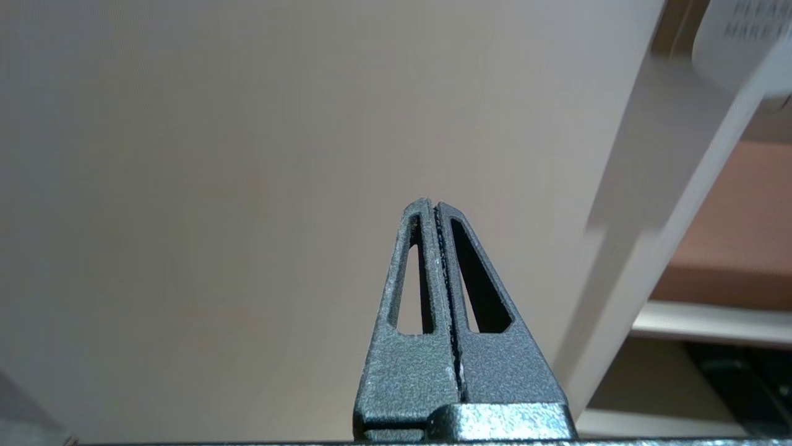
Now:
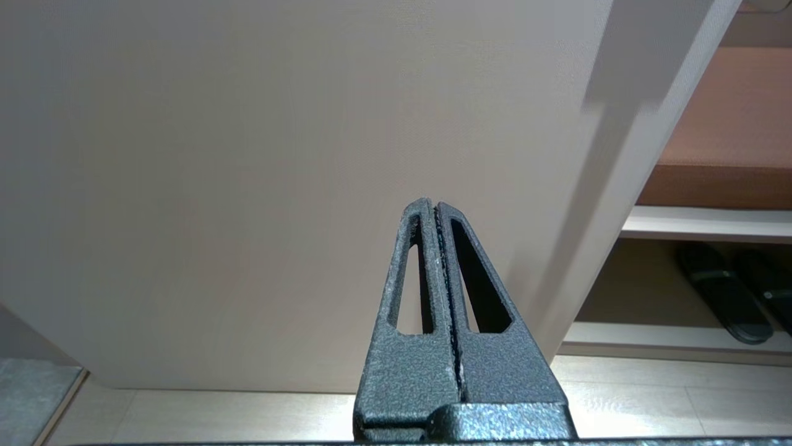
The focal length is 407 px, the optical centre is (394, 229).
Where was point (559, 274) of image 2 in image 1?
[566, 370]
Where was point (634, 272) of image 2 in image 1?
[643, 355]
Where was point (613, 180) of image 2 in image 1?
[622, 289]
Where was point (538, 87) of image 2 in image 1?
[551, 204]
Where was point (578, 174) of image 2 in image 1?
[588, 281]
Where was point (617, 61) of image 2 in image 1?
[628, 187]
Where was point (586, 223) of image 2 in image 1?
[594, 325]
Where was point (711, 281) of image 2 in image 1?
[724, 372]
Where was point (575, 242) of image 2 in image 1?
[583, 341]
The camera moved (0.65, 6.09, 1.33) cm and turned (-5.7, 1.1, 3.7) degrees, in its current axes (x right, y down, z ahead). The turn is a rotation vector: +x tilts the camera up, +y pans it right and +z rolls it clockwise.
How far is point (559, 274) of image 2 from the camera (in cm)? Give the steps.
Match in image 1: (566, 370)
Lens distortion: small
Corrected for the turn = (566, 370) rotated by (5.7, -1.1, -3.7) degrees = (559, 315)
Shift in y = 315 - 274 = 41 px
Pixels from centre = 315 - 229 = 86 px
Depth = (focal length * move down - pixels from centre * move ahead) / shift = (407 * 6.09 - 86 * 1.33) / 41 = (2478.63 - 114.38) / 41 = 2364.25 / 41 = 57.7 cm
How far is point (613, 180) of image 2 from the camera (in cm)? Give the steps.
Match in image 1: (622, 289)
Lens distortion: small
Corrected for the turn = (622, 289) rotated by (5.7, -1.1, -3.7) degrees = (612, 233)
Shift in y = 233 - 180 = 53 px
Pixels from centre = 233 - 229 = 4 px
Depth = (focal length * move down - pixels from centre * move ahead) / shift = (407 * 6.09 - 4 * 1.33) / 53 = (2478.63 - 5.32) / 53 = 2473.31 / 53 = 46.7 cm
